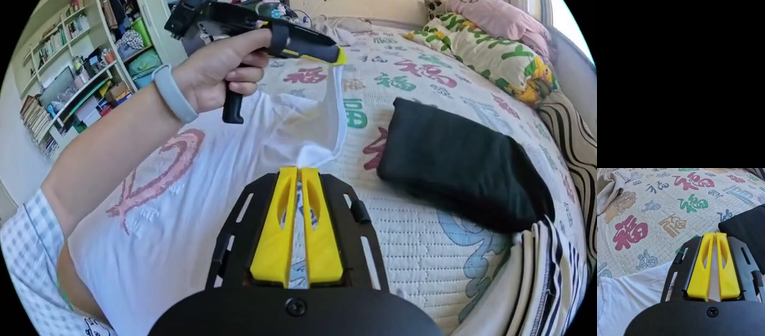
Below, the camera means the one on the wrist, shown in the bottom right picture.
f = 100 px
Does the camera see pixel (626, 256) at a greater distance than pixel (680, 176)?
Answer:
no
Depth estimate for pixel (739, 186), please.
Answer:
Estimated at 45.5 cm.
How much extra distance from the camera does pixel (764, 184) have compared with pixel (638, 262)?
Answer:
Looks like 22.9 cm.
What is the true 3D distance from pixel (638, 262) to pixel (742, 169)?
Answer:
I get 110.1 cm.
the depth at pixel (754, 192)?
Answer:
42.9 cm from the camera.
